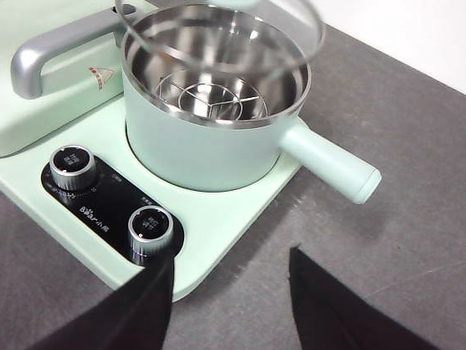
how far till the fingertips are even with the chrome handle seen at [50, 44]
No need to be exact.
Answer: Approx. 0.22 metres
Is the small mint-green steamer seen at [210, 131] rightward of where the gripper currently is?
Answer: No
gripper pushed 0.38 metres where it points... still short of the small mint-green steamer seen at [210, 131]?
Answer: No
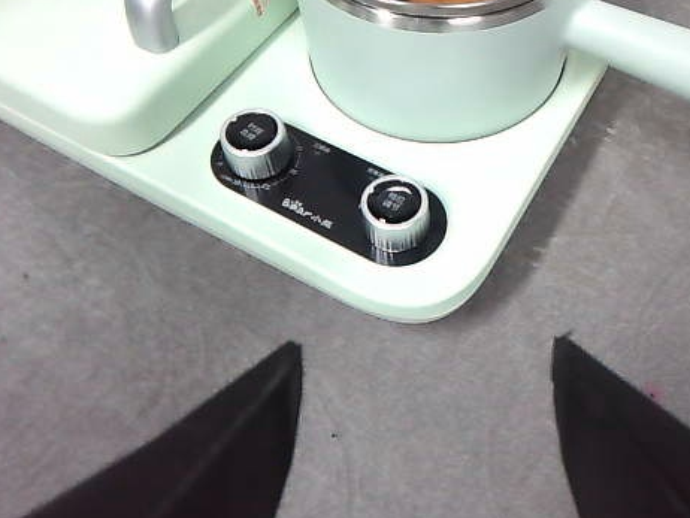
how far till the fingertips are even with the lid seen at [36, 39]
No need to be exact.
Answer: Approx. 0.27 metres
Is the lid seen at [36, 39] rightward of where the gripper currently is?
Answer: No
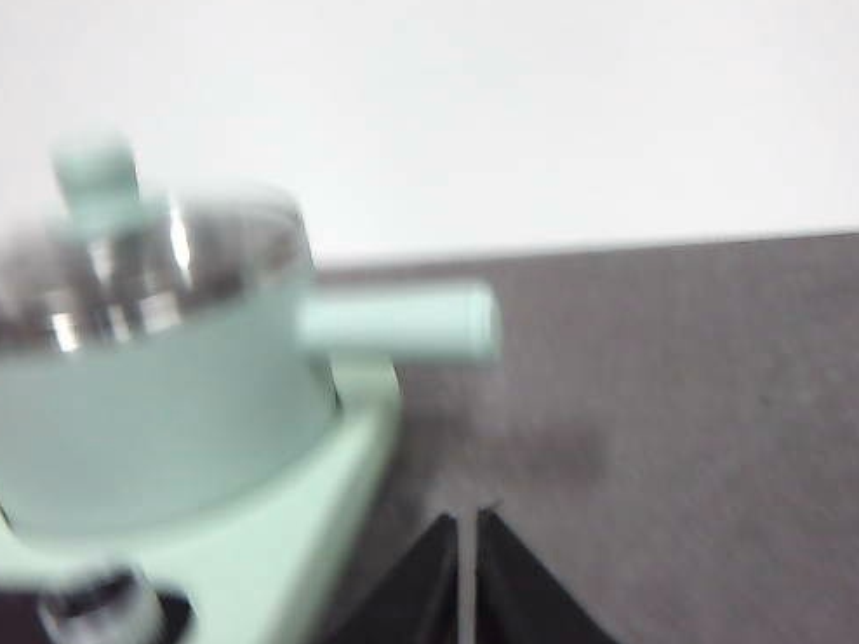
how far till the fingertips are even with the small mint-green steamer seen at [129, 352]
No need to be exact.
Answer: Approx. 0.16 metres
Is the small mint-green steamer seen at [129, 352] rightward of where the gripper currently is?
Answer: No
